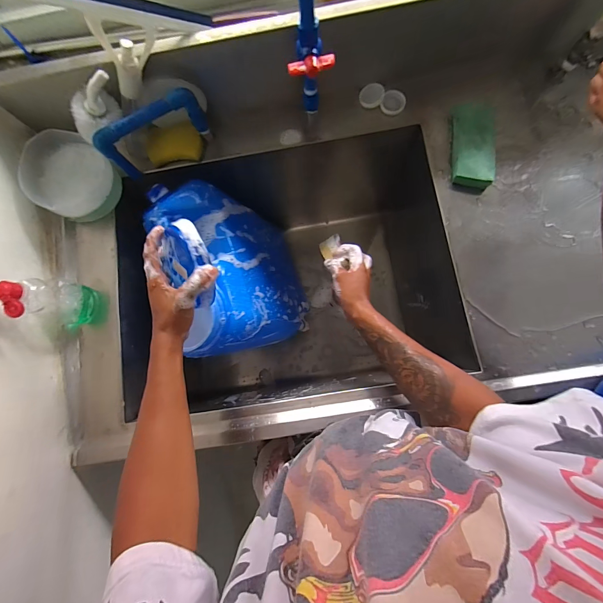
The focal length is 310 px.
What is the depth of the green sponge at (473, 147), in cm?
55.7
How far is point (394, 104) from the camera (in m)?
0.588
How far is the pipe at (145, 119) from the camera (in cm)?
54.9
